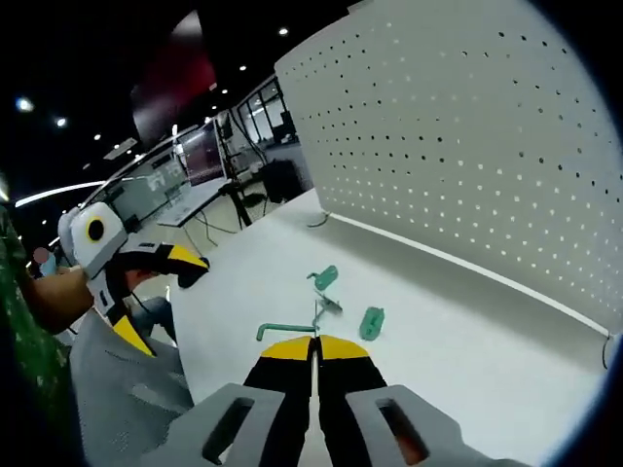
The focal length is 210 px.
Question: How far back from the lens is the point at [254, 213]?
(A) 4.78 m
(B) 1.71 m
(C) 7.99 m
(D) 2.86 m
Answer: D

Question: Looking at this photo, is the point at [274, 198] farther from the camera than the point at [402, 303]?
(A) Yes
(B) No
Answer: A

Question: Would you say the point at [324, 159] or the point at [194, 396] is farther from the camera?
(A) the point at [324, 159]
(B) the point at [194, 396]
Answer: A

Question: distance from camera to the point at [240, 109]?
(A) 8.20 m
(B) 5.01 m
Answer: B

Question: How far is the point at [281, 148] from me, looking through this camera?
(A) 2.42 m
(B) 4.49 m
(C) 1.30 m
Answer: A

